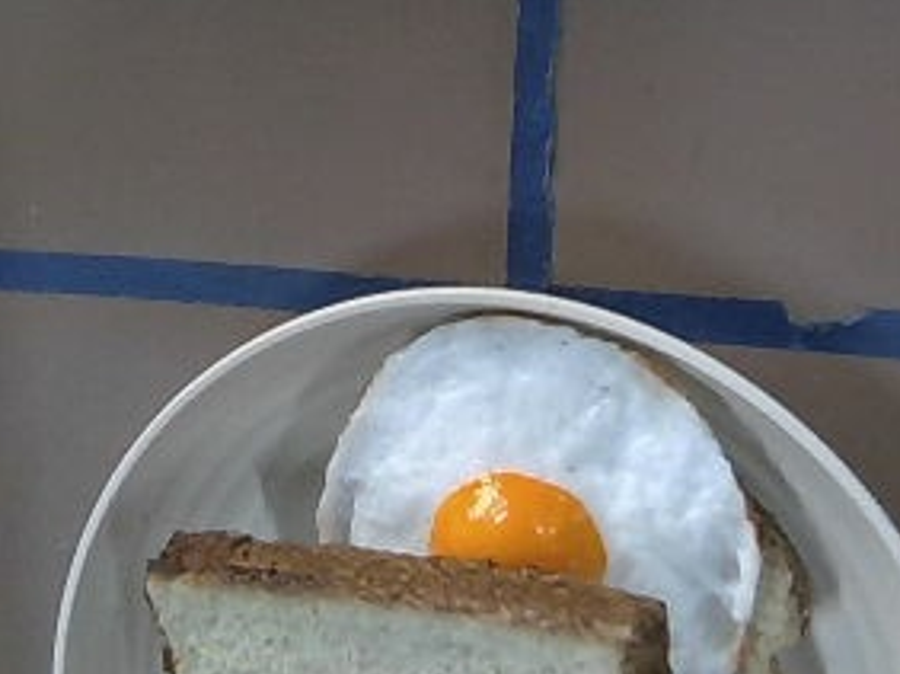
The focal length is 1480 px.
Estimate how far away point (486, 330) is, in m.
0.301
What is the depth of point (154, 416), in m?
0.355
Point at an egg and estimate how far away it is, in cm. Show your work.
Position in the image: (521, 442)
Endpoints: (369, 389), (750, 590)
Apparent span = √((750 - 369)² + (590 - 389)²) = 431 px
True span ≈ 8.6 cm
Distance from the camera = focal length · true span / apparent span = 1480 · 8.6 / 431 = 29.5 cm
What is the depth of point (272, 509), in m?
0.342
